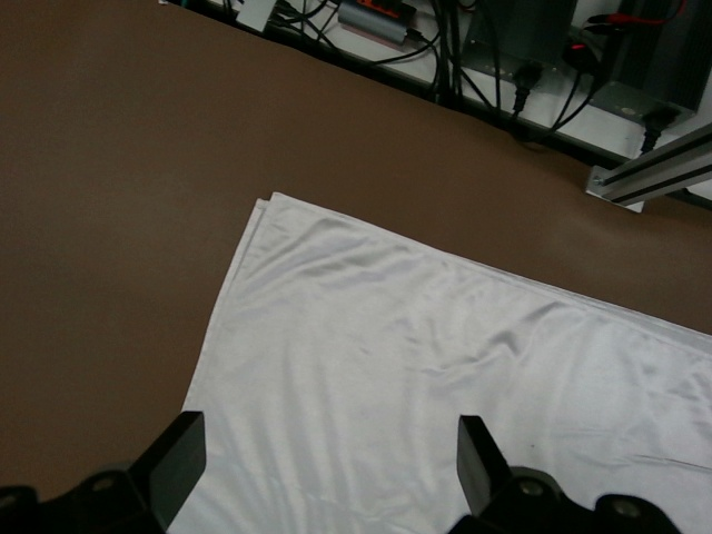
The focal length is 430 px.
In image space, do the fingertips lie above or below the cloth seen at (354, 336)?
Below.

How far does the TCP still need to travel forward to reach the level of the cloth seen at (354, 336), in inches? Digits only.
15.1

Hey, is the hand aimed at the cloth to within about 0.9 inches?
No.

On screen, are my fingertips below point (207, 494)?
No.

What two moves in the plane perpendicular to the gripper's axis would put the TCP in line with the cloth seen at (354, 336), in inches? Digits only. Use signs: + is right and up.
0.1, -2.1

